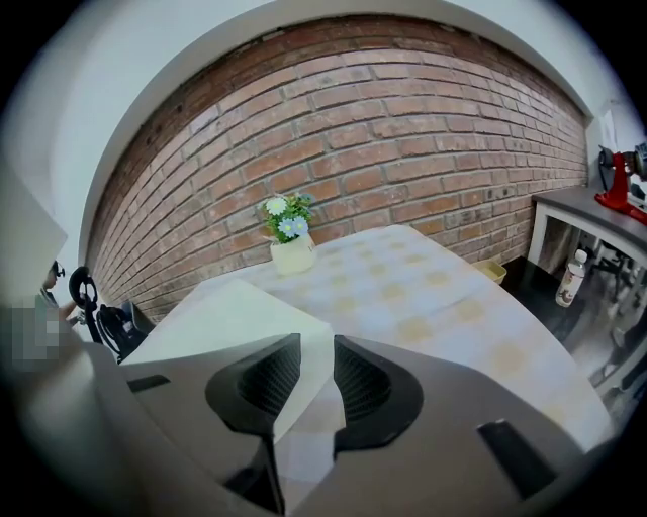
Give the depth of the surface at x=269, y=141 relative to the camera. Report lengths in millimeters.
Estimated at 335 millimeters.

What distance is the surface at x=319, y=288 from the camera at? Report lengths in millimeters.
278 millimeters, roughly.

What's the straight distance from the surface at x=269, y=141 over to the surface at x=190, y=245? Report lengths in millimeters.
They're about 458 millimeters apart.

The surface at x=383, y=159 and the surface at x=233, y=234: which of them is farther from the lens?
The surface at x=233, y=234 is the farther one.

